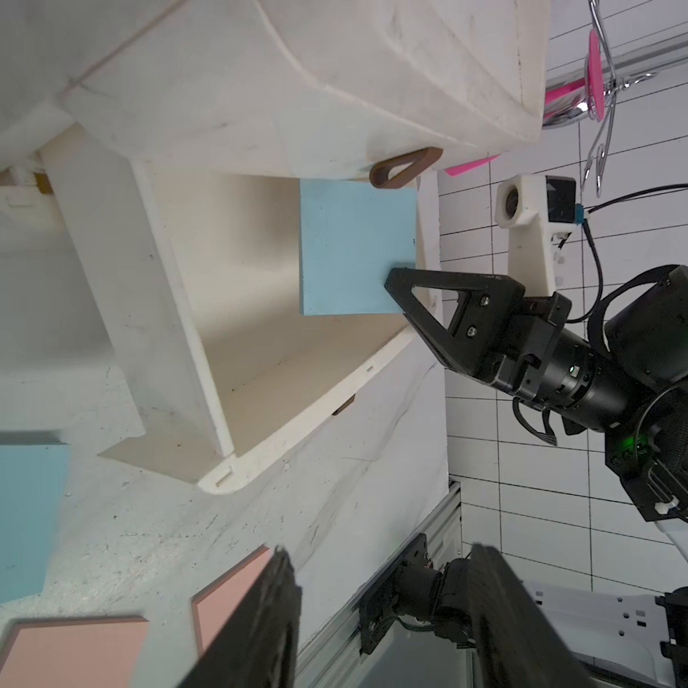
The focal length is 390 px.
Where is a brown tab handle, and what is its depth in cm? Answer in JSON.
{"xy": [427, 156], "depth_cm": 19.1}
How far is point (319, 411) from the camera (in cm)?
21.9
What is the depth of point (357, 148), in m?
0.159
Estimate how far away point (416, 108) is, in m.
0.127
